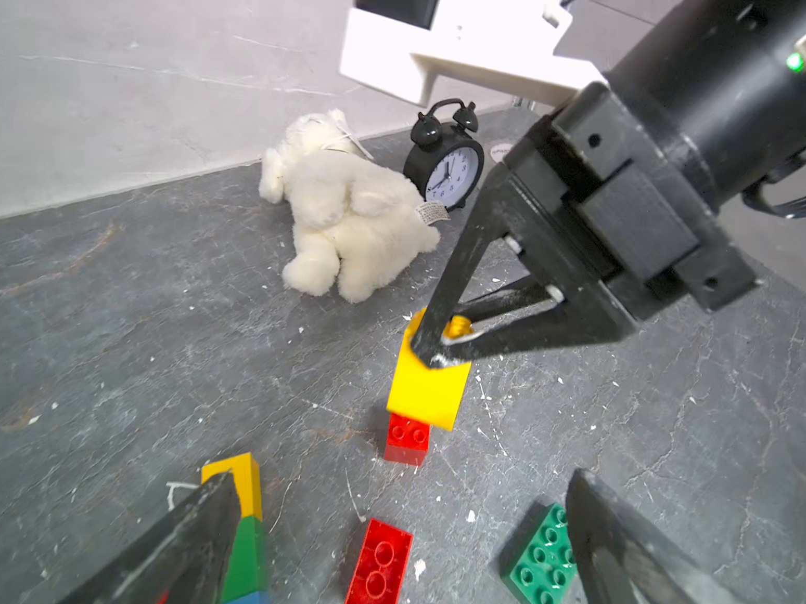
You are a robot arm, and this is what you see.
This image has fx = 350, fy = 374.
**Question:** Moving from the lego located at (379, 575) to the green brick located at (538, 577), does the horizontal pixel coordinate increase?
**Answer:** Yes.

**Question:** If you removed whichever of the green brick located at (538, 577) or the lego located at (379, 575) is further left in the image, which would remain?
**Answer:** The green brick.

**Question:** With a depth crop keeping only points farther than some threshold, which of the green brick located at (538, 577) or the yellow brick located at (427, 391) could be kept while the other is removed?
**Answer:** The green brick.

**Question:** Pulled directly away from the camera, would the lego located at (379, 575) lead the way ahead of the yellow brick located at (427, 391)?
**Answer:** Yes.

